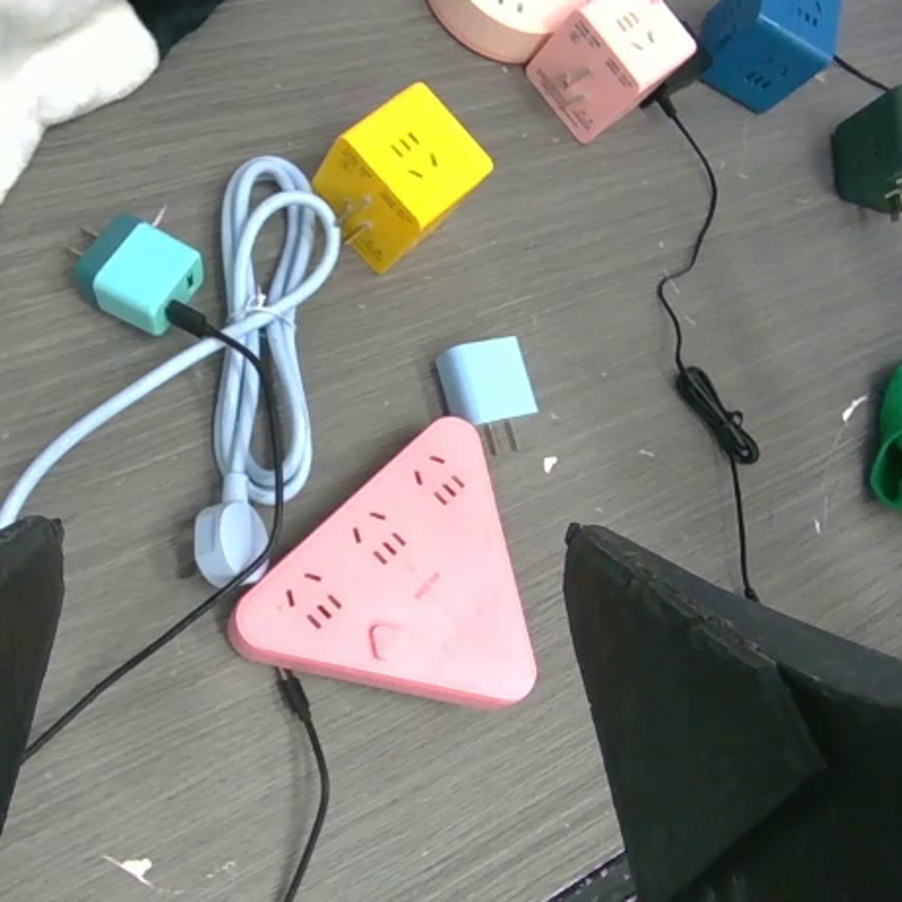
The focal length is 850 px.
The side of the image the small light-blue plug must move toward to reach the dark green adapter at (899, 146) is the right.
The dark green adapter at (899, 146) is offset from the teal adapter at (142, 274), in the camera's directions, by 45 centimeters right, 11 centimeters up and 16 centimeters forward.
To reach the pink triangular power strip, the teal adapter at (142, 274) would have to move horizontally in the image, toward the right.
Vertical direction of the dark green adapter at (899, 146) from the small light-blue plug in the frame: up
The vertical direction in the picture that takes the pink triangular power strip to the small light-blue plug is up.
